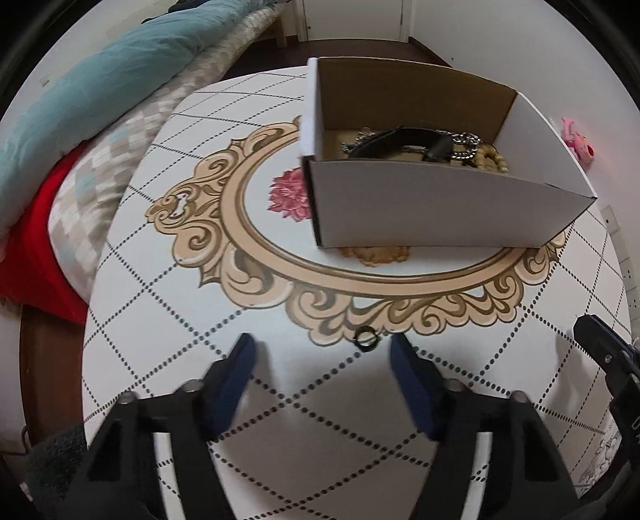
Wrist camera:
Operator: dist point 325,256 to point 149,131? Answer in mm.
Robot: approximately 323 millimeters
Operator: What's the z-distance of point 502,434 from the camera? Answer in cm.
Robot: approximately 5.0 centimeters
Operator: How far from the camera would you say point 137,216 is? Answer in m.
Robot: approximately 0.165 meters
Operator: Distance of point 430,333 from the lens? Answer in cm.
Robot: approximately 12.0 centimeters
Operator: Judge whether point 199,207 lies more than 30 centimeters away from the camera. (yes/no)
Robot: no
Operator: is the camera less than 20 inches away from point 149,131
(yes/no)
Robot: yes
